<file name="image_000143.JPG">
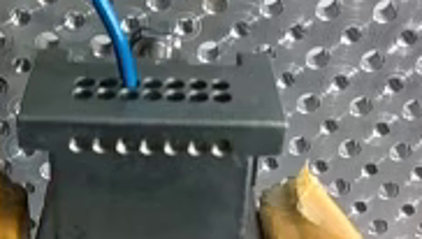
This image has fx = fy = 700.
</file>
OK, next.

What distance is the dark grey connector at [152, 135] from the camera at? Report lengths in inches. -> 5.3
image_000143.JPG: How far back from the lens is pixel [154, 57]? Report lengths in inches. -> 9.9
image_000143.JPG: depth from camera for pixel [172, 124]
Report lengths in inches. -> 5.2
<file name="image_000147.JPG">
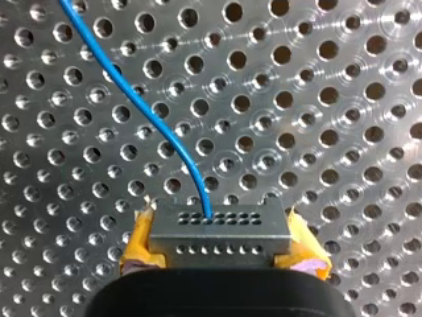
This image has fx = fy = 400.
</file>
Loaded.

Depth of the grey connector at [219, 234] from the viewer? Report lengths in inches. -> 4.4
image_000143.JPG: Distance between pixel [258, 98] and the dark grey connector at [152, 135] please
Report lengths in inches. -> 0.9
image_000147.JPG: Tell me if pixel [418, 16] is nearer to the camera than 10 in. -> Yes.
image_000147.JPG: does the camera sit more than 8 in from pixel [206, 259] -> No.
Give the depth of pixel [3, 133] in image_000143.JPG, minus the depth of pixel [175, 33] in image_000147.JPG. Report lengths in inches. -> 3.6
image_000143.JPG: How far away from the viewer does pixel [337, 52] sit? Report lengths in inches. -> 10.3
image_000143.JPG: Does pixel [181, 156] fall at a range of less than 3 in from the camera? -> No.
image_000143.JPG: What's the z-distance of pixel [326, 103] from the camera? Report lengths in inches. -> 10.8
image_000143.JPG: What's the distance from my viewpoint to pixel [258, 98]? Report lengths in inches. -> 5.4
